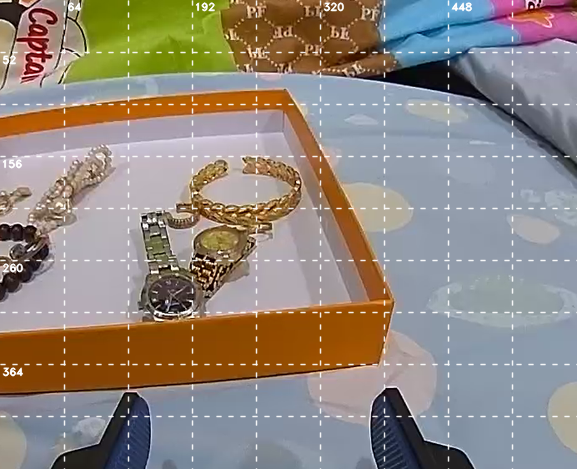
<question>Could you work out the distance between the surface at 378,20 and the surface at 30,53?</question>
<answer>31.8 cm</answer>
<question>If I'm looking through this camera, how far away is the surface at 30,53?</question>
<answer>41.6 cm</answer>
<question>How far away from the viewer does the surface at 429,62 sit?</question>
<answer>45.3 cm</answer>
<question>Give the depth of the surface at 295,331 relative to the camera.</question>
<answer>16.6 cm</answer>
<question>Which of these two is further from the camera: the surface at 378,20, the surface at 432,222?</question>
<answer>the surface at 378,20</answer>
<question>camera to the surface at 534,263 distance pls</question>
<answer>23.6 cm</answer>
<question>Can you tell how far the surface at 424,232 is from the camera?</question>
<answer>25.4 cm</answer>
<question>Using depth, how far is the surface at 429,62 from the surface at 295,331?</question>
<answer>37.0 cm</answer>
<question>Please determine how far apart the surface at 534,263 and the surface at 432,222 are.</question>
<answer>5.7 cm</answer>
